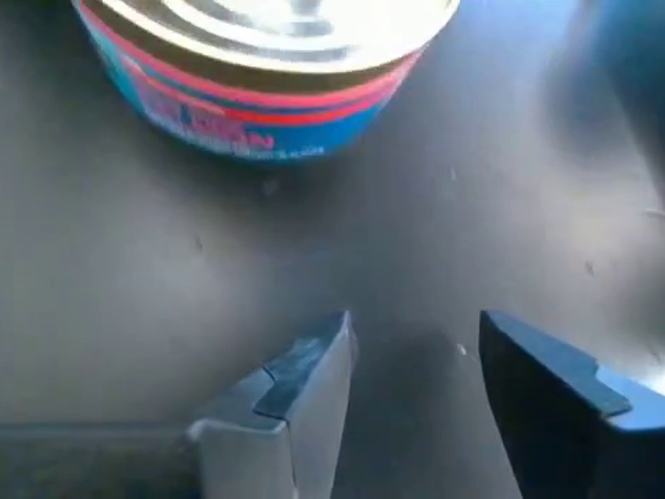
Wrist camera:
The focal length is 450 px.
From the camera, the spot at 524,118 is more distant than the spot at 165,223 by 3.1 centimetres.
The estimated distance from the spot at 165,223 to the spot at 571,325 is 10.8 centimetres.
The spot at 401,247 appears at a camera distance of 11.5 centimetres.
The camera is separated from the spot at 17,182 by 10.1 centimetres.
